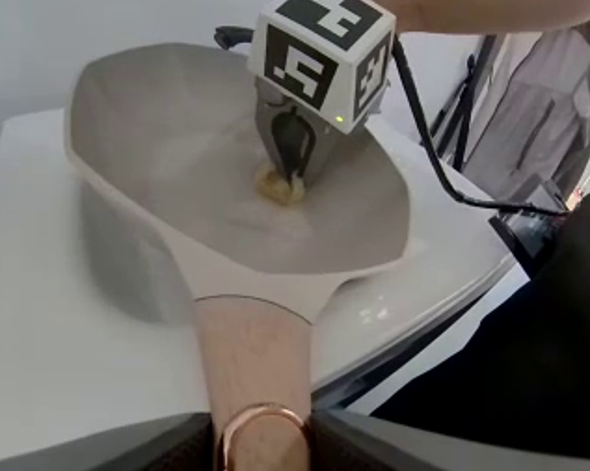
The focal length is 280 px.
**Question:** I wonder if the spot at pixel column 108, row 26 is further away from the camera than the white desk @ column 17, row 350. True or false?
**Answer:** true

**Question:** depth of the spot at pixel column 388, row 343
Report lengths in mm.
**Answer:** I'd say 186 mm.

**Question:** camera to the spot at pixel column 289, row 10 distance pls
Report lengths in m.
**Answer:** Close to 0.158 m.

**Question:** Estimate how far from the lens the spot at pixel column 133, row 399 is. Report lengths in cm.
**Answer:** Its depth is about 10.4 cm.

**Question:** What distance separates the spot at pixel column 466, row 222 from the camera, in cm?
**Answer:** I'd say 37.6 cm.

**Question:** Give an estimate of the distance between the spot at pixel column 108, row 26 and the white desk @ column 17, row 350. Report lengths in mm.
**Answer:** Around 399 mm.

